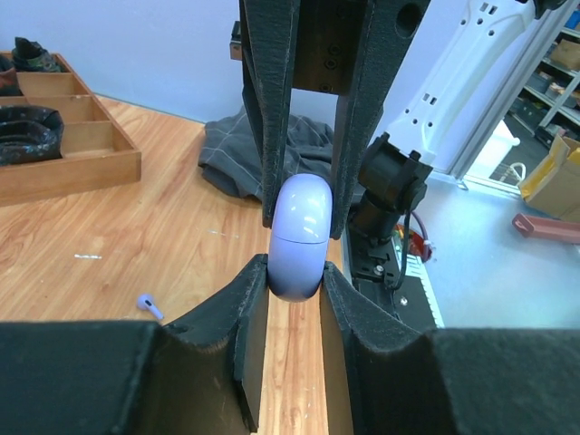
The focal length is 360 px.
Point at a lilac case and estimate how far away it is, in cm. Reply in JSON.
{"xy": [301, 226], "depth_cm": 11.8}
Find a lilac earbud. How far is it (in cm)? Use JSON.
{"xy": [146, 299], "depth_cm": 34.4}
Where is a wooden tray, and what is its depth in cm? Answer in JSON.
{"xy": [101, 159], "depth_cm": 44.0}
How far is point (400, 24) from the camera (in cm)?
11.6
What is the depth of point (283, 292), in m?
0.122
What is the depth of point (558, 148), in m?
0.732
